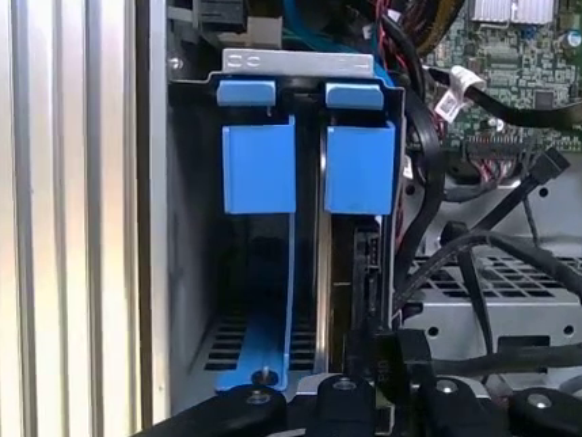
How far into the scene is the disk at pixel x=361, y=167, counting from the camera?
16 centimeters
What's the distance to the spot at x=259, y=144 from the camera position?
16 centimeters
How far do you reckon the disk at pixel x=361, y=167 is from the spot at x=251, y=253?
16 centimeters
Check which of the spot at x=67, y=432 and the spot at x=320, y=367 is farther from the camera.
The spot at x=67, y=432
